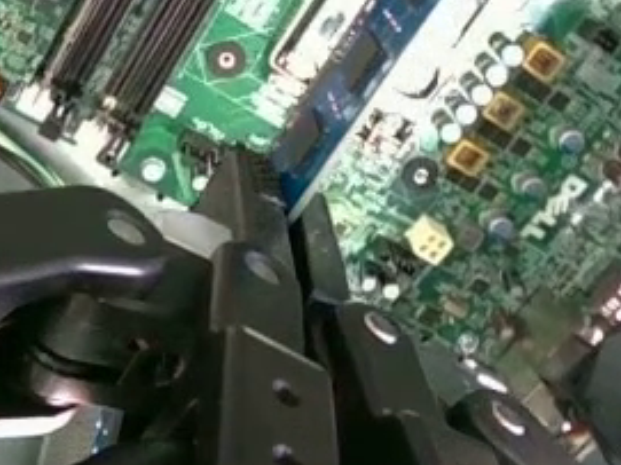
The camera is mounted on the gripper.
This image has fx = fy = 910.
Operator: What's the range from the camera to the surface at 594,413? No need to be exact. Answer in a sentence.
Robot: It's about 27 centimetres away.
Operator: Work out which of the surface at 447,175 and the surface at 372,358 is closer to the camera. Answer in a sentence.
Robot: The surface at 372,358 sits closer.
Operator: I'd like the distance from the camera to the surface at 578,195. No need to be exact. Answer in a sentence.
Robot: The camera is 32 centimetres from the surface at 578,195.
Operator: Of the surface at 124,239 and the surface at 537,74, which is a longer way from the camera? Tell me briefly.
Robot: The surface at 537,74, by depth.
Operator: Looking at this photo, what's the depth of the surface at 81,207? No need to be exact. Answer in a sentence.
Robot: The depth is 11 centimetres.
Operator: How distant is the surface at 594,413 from the surface at 372,358? No need to be exact. Answer in a sentence.
Robot: It's about 17 centimetres.
